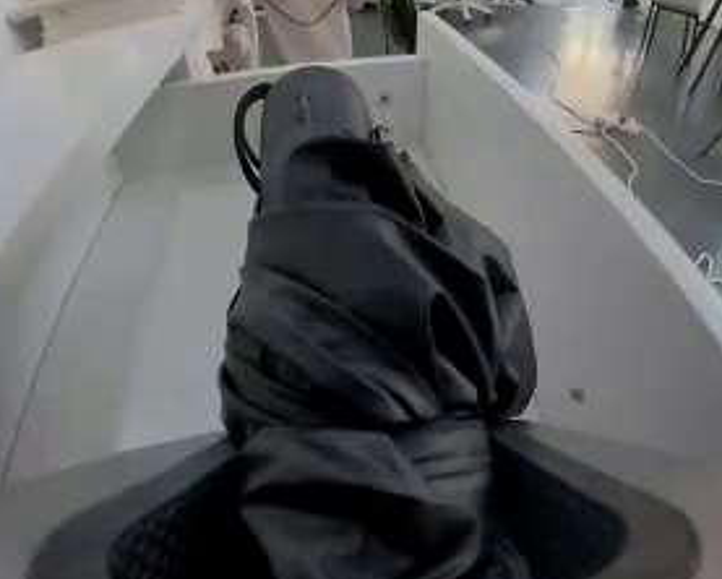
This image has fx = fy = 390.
point <574, 389>–point <689, 178> distance (cm)	187.8
the crumpled black umbrella @ <366, 314>–the drawer floor @ <144, 314> distance (cm)	20.4
point <543, 473>–point <63, 87> distance (cm)	31.4
point <616, 74>–point <624, 32> distance (cm)	111.9
camera range to point <689, 178> (cm)	137.5
sensor-to-drawer floor @ <144, 314> distance (cm)	24.0
viewer distance to the crumpled black umbrella @ <366, 314> (cm)	9.6
